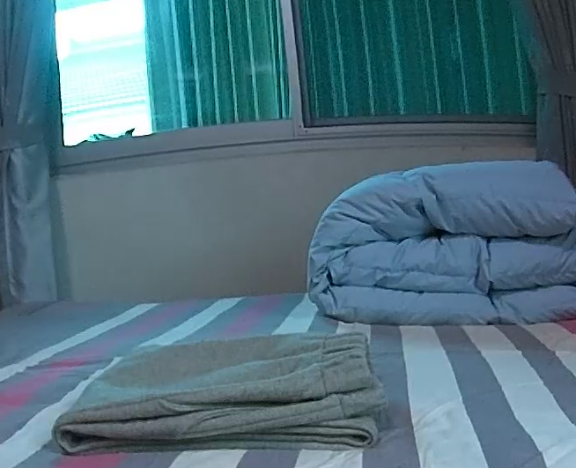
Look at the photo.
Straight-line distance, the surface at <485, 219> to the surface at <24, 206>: 1.3 m.
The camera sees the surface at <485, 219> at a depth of 1.0 m.
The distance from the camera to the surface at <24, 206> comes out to 1.8 m.
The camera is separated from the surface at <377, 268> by 1.1 m.
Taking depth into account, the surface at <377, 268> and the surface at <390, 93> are 1.1 m apart.
